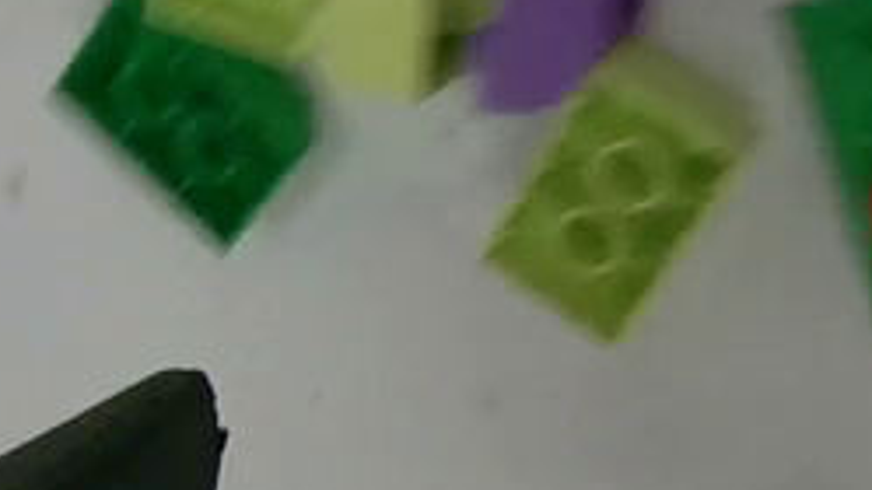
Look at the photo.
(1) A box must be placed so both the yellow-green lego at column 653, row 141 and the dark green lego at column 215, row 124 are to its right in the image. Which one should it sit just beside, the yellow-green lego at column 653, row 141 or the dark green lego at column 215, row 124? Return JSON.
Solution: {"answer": "the dark green lego"}
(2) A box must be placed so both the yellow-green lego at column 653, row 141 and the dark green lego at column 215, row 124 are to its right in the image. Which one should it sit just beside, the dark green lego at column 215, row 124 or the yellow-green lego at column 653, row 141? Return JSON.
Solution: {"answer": "the dark green lego"}
